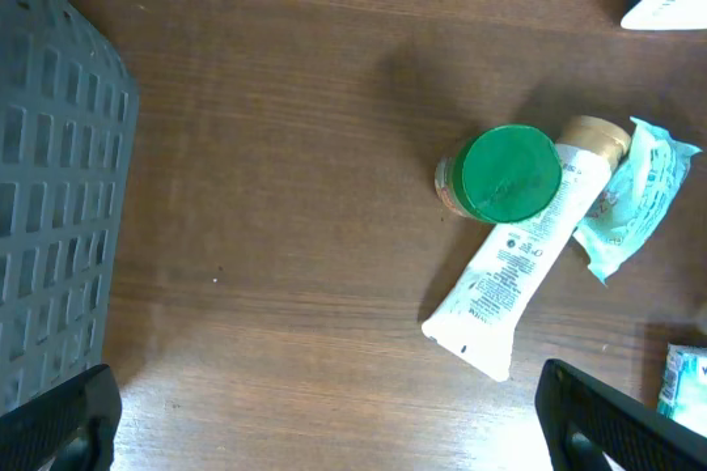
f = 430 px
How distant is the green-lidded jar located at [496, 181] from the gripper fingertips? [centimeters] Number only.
22.4

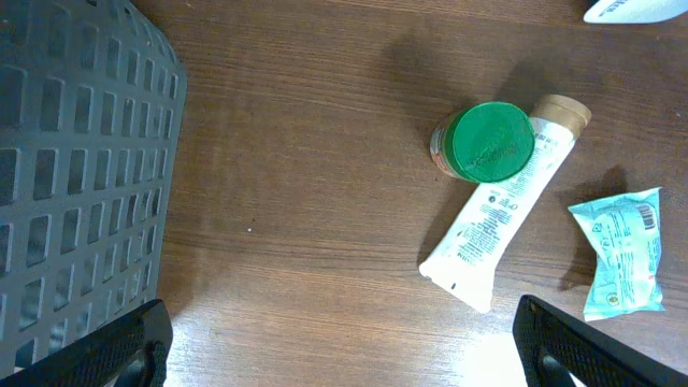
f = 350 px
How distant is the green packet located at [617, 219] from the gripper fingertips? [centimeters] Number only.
34.5

